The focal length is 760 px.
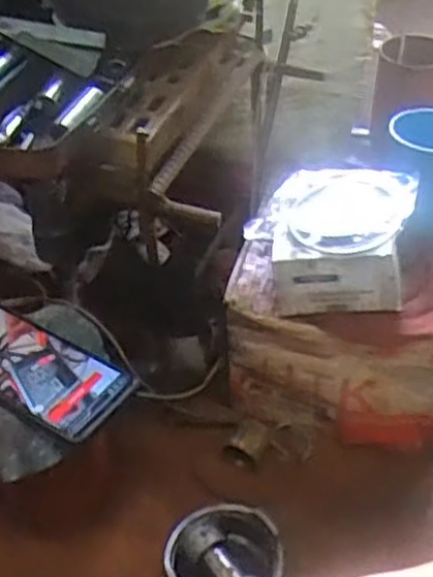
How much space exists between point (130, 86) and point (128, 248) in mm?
135

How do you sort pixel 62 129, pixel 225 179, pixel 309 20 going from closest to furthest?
pixel 62 129
pixel 309 20
pixel 225 179

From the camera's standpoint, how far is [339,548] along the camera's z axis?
738mm

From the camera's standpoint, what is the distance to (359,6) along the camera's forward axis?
3.448ft

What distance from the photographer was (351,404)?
0.749 meters

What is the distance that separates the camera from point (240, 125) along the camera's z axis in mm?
1082

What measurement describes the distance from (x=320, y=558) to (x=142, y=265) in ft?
1.076

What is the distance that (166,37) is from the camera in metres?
0.641

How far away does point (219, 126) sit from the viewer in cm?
109.5

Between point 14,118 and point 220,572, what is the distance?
1.340 ft

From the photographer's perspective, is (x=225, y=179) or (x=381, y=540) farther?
(x=225, y=179)

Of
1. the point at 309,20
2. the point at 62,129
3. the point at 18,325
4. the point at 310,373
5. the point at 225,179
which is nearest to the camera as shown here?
the point at 62,129

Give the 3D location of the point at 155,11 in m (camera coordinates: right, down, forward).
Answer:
(-0.052, -0.237, 0.629)

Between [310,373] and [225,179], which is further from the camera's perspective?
[225,179]

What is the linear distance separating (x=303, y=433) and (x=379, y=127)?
558mm

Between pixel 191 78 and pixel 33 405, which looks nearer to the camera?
pixel 33 405

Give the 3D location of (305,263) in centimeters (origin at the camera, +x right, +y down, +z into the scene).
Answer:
(7.6, -2.2, 65.6)

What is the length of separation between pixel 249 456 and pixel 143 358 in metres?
0.142

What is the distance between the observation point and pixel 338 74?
3.620 feet

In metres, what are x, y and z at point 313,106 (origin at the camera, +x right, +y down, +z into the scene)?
(0.142, -0.266, 1.100)

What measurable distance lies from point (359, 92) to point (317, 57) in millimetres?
121

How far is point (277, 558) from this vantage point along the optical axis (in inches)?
25.18

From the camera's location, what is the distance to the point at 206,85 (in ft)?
2.315
